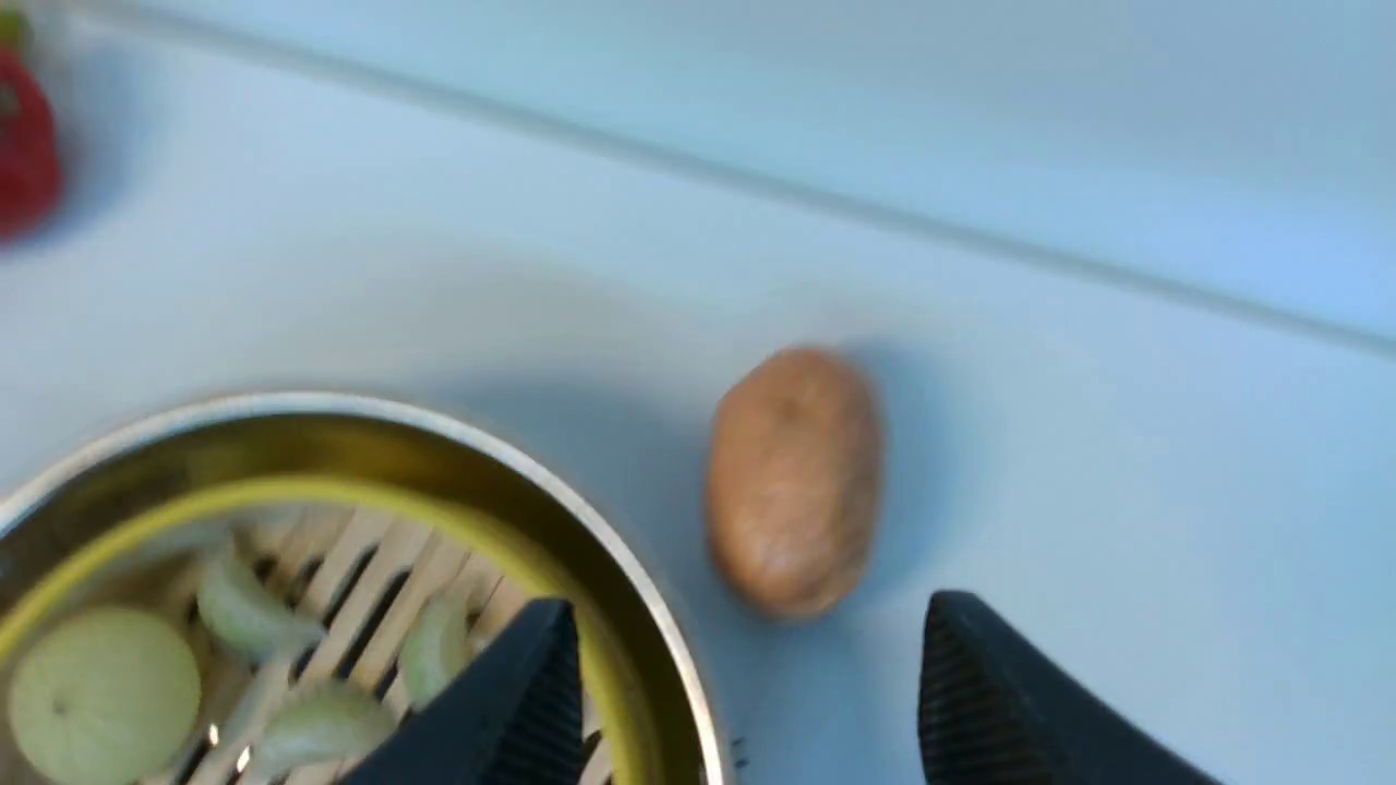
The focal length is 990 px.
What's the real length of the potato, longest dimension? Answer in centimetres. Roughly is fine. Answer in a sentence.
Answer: From one end to the other, the potato is roughly 10 cm.
